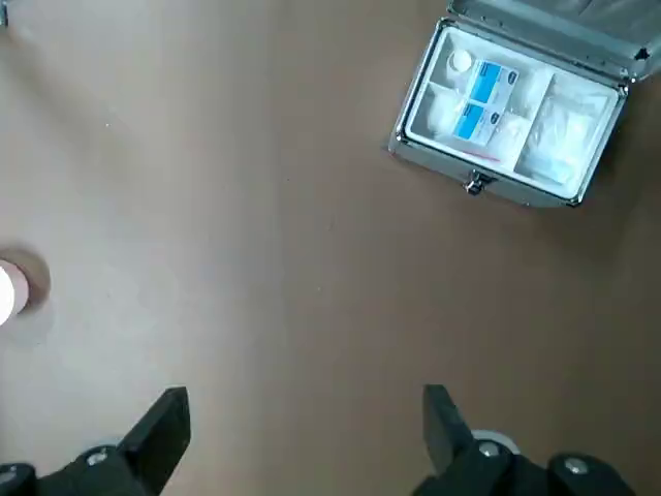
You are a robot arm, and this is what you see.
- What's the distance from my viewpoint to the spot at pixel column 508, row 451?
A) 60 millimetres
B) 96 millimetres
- B
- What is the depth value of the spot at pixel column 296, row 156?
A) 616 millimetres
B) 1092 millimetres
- A
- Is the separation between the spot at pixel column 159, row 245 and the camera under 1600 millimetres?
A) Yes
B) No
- A
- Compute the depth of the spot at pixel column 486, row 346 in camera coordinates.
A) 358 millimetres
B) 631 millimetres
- B
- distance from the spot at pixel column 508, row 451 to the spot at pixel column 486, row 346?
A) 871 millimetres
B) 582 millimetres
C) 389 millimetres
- B
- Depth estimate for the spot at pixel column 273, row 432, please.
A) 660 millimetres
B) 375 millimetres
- A
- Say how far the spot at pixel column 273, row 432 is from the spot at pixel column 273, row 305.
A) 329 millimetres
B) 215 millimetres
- B
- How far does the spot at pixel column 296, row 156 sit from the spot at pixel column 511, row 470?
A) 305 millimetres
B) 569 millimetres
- B
